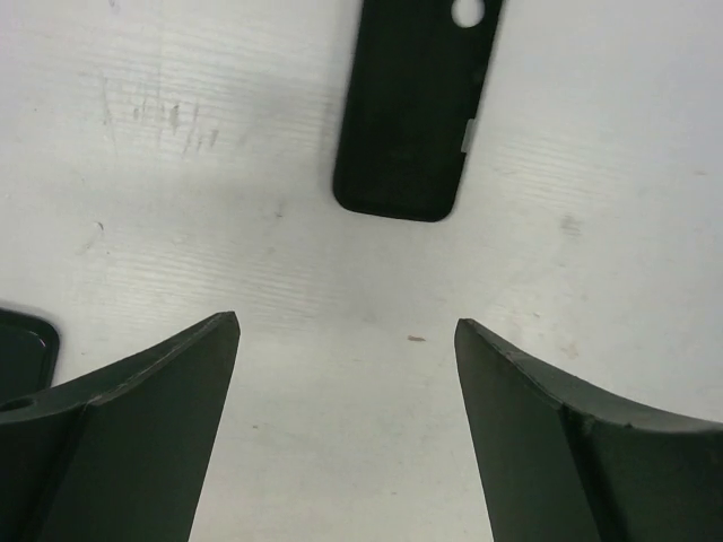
Input: What depth would a depth sensor at the camera report for the spot at pixel [45, 64]?
Options: 14.8 cm | 21.3 cm | 10.3 cm | 7.2 cm
Output: 21.3 cm
Input: How far is the spot at pixel [430, 501] from where the picture was taken?
Options: 63.8 cm | 35.5 cm | 19.8 cm | 114.6 cm
Output: 35.5 cm
Input: which is nearer, the black phone case located at [412, 113] or the spot at pixel [211, 346]
Options: the black phone case located at [412, 113] | the spot at pixel [211, 346]
Output: the spot at pixel [211, 346]
Input: What distance is the spot at pixel [555, 399] from the camera at?
Options: 8.0 cm | 12.7 cm
Output: 8.0 cm
Input: Of the two, the spot at pixel [455, 468] and the spot at pixel [260, 190], which one is farther back?
Options: the spot at pixel [260, 190] | the spot at pixel [455, 468]
Output: the spot at pixel [455, 468]
Input: What's the range from the camera to the spot at pixel [557, 162]?
Options: 136.3 cm | 12.9 cm | 62.1 cm | 28.3 cm
Output: 28.3 cm
Input: What is the direct line distance between the black phone case located at [412, 113] and the spot at pixel [455, 468]?
Options: 26.6 cm | 15.1 cm
Output: 26.6 cm
